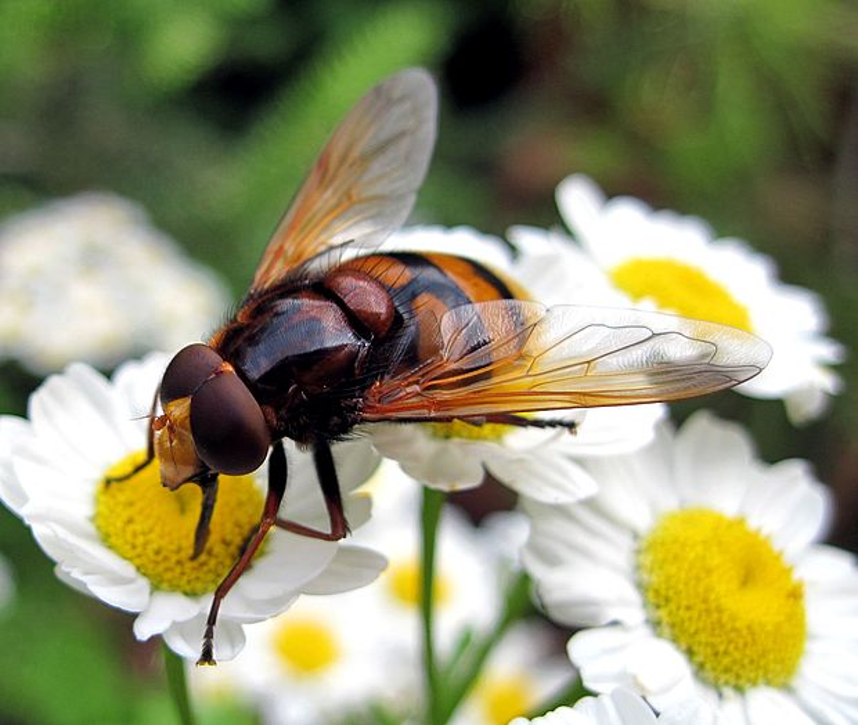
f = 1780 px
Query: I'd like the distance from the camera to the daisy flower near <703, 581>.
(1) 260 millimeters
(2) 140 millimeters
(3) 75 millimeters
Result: (3) 75 millimeters
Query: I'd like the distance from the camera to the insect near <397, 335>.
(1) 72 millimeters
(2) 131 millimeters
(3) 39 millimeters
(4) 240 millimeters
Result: (1) 72 millimeters
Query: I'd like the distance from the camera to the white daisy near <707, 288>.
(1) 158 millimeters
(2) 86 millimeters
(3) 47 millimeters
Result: (2) 86 millimeters
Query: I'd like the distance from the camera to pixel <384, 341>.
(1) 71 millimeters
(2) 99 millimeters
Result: (1) 71 millimeters
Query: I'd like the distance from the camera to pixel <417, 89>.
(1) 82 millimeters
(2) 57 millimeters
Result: (1) 82 millimeters
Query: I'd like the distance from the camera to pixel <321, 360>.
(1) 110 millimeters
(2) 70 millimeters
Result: (2) 70 millimeters
